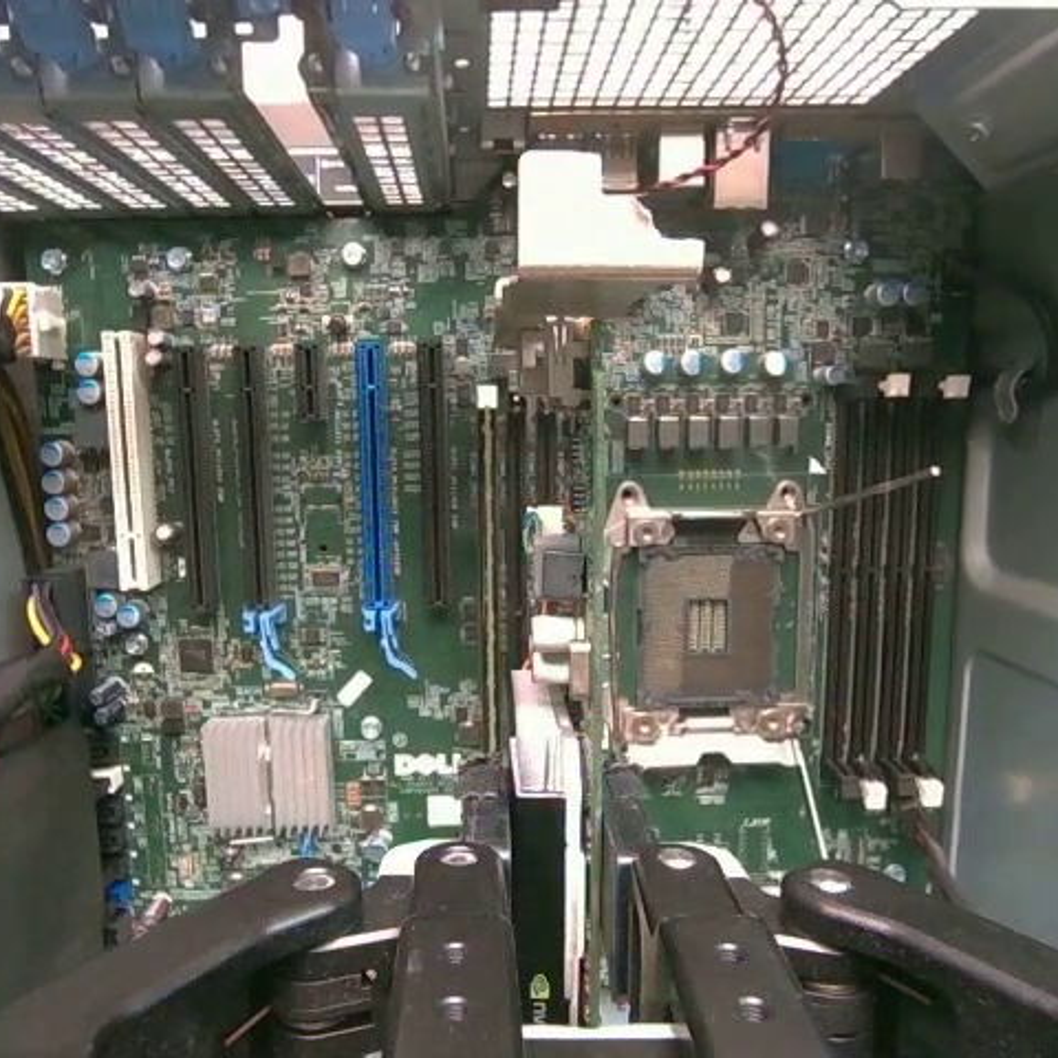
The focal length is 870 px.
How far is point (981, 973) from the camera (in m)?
0.08
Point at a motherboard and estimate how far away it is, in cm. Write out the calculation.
Position in the image: (362, 527)
Opposite edges: (58, 553), (954, 510)
Size in pixels = sqrt((954 - 58)**2 + (553 - 510)**2) = 897 px
True size ~ 31.6 cm
Depth = focal length * true size / size in pixels = 870 * 31.6 / 897 = 30.6 cm
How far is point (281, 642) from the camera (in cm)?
30.7
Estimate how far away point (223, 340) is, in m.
0.29
